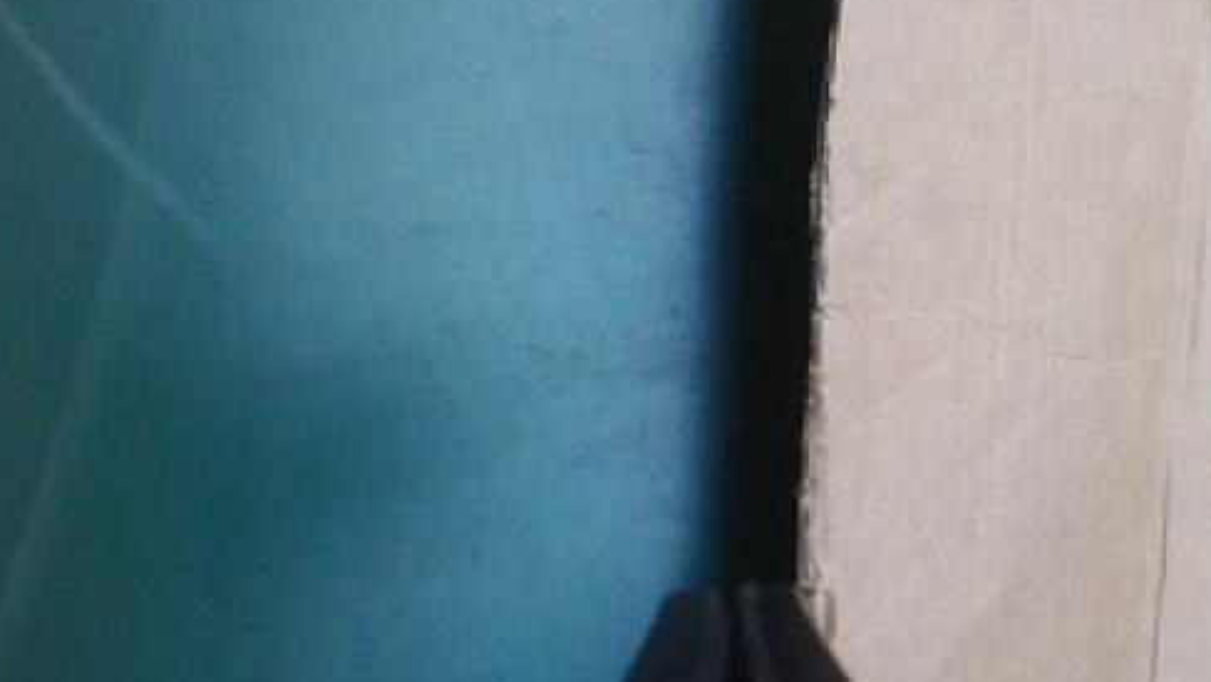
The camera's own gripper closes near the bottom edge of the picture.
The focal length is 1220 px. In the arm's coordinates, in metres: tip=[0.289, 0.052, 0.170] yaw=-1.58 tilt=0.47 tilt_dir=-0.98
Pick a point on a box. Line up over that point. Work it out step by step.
Box: at (1053, 321)
Going straight down, the gripper lands at: (517, 499)
Error right in the image ≈ 0.109 m
Error up in the image ≈ 0.024 m
Image right, in the arm's axes = (cos(yaw), sin(yaw)) = (cos(-1.58), sin(-1.58)) = (-0.009, -1.000)
Image up, in the arm's axes = (-sin(yaw), cos(yaw)) = (1.000, -0.009)
Move = error right × image right + error up × image up = 0.109 × (-0.009, -1.000) + 0.024 × (1.000, -0.009) = (0.023, -0.109) m
Target = tip + move = (0.289, 0.052) + (0.023, -0.109) = (0.312, -0.057) m
Length of the move = √(0.023² + (-0.109)²) = 0.111 m
Lined up already (within 0.02 m)? 0.111 ≥ 0.02, so no
